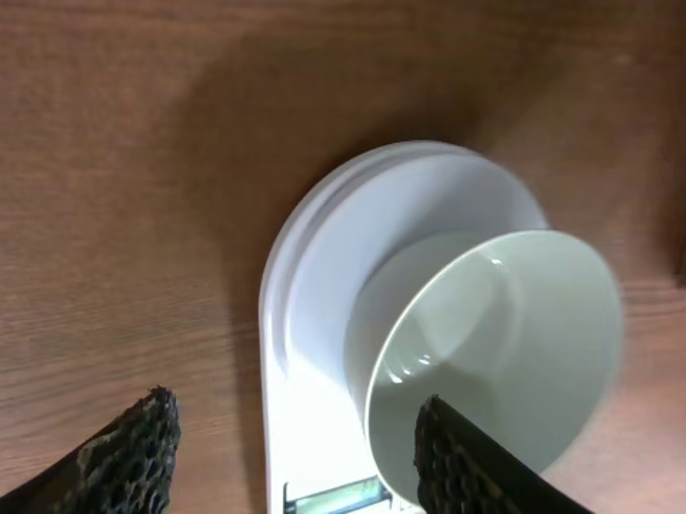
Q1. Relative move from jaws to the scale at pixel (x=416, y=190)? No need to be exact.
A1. 5 centimetres right, then 1 centimetre up, then 12 centimetres forward

